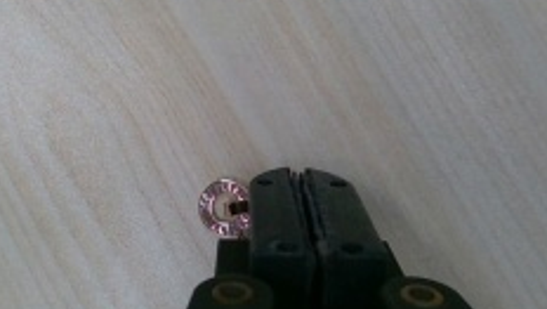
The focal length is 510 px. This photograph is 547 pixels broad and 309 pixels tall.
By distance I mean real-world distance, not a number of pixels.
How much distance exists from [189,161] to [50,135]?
0.033 meters

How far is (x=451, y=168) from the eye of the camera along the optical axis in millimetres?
116

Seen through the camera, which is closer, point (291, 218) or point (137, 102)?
point (291, 218)

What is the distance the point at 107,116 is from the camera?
115 mm

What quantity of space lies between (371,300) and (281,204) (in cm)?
2.2

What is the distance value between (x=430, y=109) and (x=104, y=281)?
83mm

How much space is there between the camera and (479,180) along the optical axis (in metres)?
0.116

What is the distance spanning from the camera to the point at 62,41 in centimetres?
11.5

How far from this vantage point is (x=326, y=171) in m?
0.116

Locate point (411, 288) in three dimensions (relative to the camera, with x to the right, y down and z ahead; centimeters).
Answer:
(1.9, 1.9, 7.1)

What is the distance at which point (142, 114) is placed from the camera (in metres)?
0.115

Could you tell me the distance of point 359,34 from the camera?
0.116 metres

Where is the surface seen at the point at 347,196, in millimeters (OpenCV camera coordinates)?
(12, 7, 87)

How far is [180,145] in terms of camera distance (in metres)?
0.115

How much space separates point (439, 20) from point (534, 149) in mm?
35

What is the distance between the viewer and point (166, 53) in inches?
4.53

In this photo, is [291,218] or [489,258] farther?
[489,258]

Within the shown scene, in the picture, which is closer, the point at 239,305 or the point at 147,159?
the point at 239,305

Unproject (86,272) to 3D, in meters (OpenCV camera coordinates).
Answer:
(-0.043, 0.027, 0.115)

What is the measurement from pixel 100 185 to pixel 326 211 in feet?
0.188
